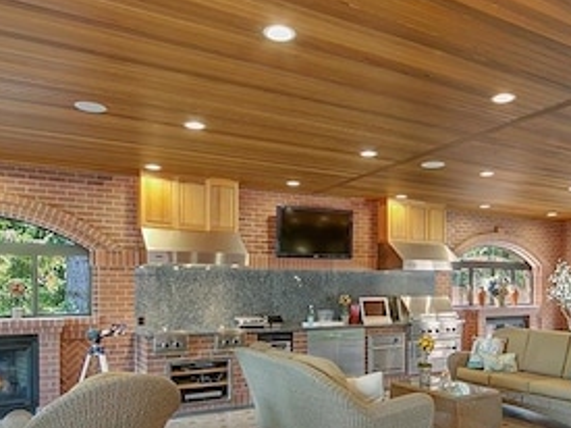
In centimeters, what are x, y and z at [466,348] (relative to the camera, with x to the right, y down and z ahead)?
(324, 239, 908)

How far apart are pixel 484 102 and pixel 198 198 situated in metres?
3.87

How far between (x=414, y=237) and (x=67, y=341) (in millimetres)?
4855

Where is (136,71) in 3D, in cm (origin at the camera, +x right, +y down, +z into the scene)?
(-89, -85, 372)

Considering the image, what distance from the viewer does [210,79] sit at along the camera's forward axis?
380 cm

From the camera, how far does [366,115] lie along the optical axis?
4.34m

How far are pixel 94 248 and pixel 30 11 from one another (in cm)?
403

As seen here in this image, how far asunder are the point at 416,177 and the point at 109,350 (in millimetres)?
4178

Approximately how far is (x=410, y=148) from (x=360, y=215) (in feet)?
10.1

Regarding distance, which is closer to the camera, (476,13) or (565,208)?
(476,13)

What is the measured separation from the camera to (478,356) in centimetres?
619

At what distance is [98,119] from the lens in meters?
4.74

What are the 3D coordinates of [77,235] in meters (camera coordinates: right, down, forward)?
(-2.30, 0.31, 6.61)

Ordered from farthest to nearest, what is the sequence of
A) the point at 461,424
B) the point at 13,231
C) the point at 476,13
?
the point at 13,231
the point at 461,424
the point at 476,13

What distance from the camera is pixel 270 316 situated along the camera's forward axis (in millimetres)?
7445

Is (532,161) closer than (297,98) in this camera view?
No

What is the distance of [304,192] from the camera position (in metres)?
7.79

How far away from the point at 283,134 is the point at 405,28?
2142mm

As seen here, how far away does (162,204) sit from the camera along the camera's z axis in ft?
21.9

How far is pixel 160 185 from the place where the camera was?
669 centimetres

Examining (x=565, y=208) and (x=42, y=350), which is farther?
(x=565, y=208)

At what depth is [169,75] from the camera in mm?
3760

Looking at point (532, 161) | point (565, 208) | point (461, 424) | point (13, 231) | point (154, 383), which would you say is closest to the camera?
point (154, 383)
